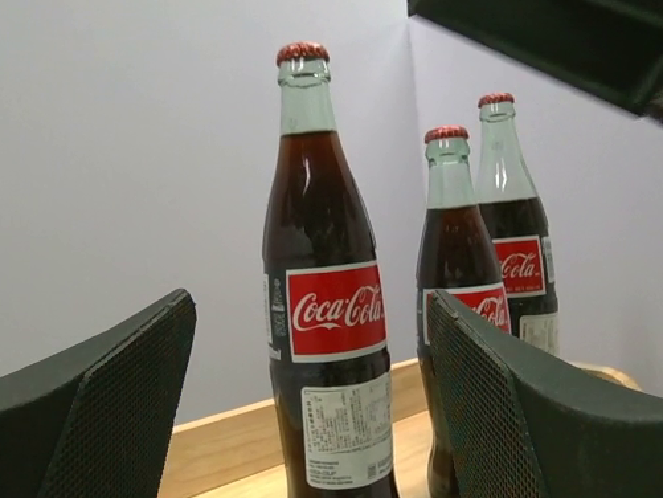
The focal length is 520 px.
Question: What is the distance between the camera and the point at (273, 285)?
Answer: 25.6 cm, roughly.

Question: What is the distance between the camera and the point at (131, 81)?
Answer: 52.2 cm, roughly.

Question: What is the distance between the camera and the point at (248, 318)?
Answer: 59.5 cm, roughly.

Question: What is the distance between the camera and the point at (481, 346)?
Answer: 10.1 cm, roughly.

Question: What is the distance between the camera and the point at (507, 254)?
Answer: 38.9 cm, roughly.

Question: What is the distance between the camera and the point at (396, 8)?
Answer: 74.1 cm, roughly.

